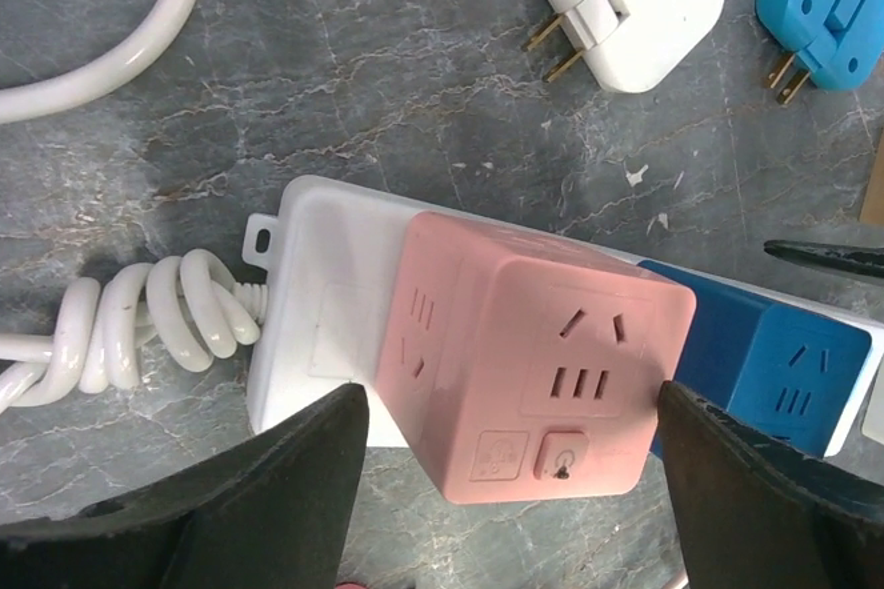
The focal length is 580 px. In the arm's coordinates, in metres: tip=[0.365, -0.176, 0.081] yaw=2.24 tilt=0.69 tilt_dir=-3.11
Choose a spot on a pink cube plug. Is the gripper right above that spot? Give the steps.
Pink cube plug: at (531, 352)
Where the gripper would land: (509, 393)
Gap right in the picture ~ -0.003 m
Gap up in the picture ~ 0.019 m
Picture right, in the arm's axes = (cos(yaw), sin(yaw)) = (cos(2.24), sin(2.24)) = (-0.620, 0.784)
Picture up, in the arm's axes = (-sin(yaw), cos(yaw)) = (-0.784, -0.620)
Move = gap right * picture right + gap up * picture up = -0.003 * (-0.620, 0.784) + 0.019 * (-0.784, -0.620) = (-0.013, -0.014) m
New position = tip + move = (0.365, -0.176) + (-0.013, -0.014) = (0.352, -0.190) m
Length of the move = sqrt((-0.013)**2 + (-0.014)**2) = 0.019 m
Lined up (within 0.02 m)? 0.019 < 0.02, so yes
